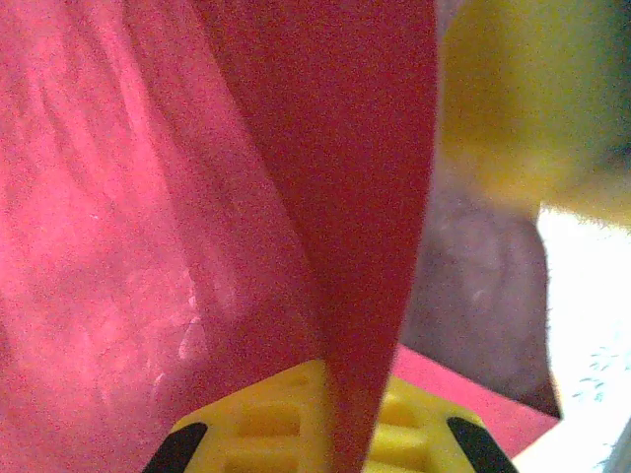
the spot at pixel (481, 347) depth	21.9 cm
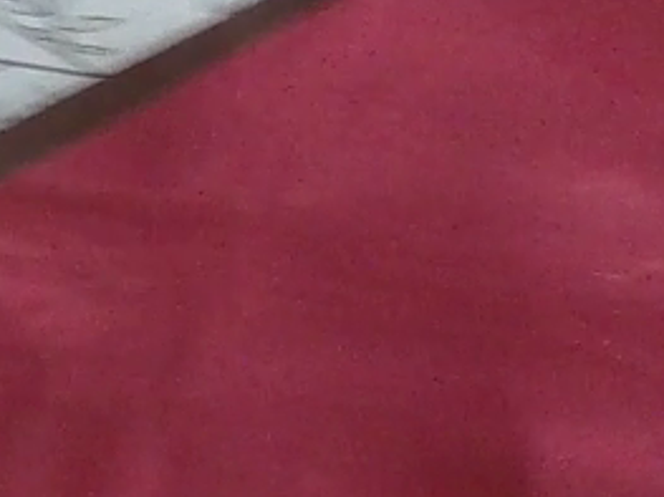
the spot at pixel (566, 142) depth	16.2 cm
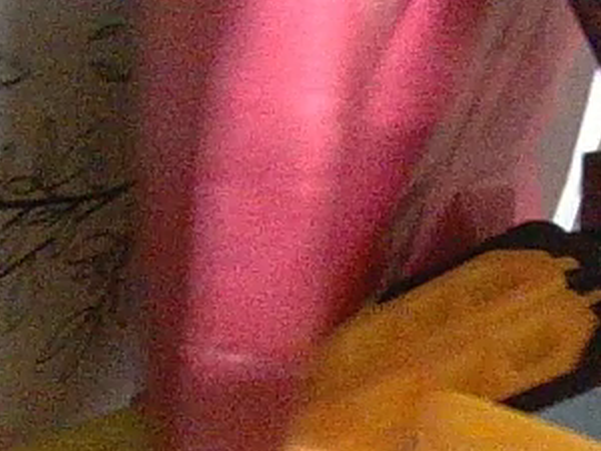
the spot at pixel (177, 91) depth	7.5 cm
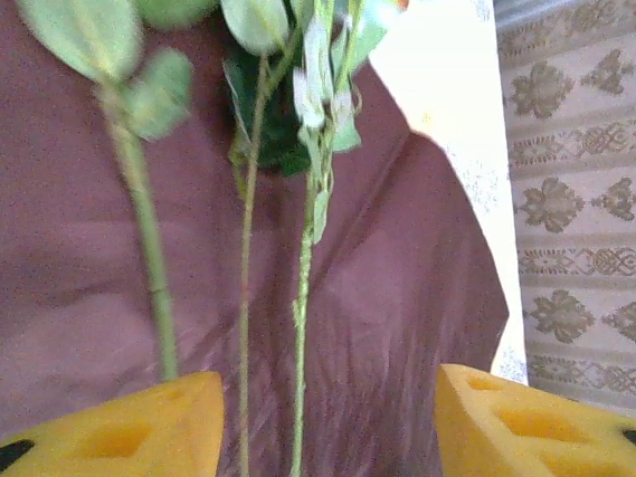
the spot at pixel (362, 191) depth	31.0 cm
